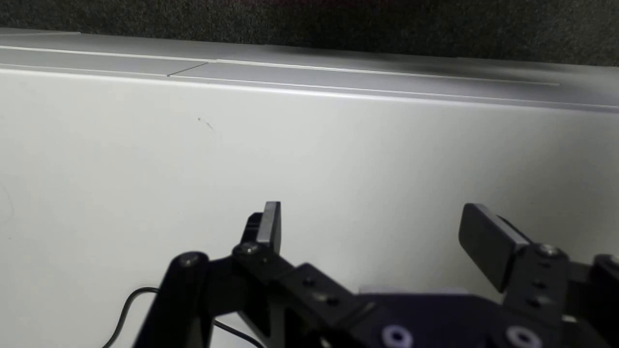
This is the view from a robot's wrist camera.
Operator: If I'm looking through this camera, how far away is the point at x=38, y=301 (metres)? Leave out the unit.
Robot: 0.508
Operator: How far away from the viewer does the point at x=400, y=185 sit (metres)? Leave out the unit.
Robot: 0.387
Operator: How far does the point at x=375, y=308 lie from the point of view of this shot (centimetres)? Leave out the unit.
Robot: 8.1
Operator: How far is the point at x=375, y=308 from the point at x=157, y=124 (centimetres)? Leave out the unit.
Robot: 36.0
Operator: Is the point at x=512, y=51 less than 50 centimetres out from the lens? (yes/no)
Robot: no
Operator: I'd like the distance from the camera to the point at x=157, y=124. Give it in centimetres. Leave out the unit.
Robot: 37.7
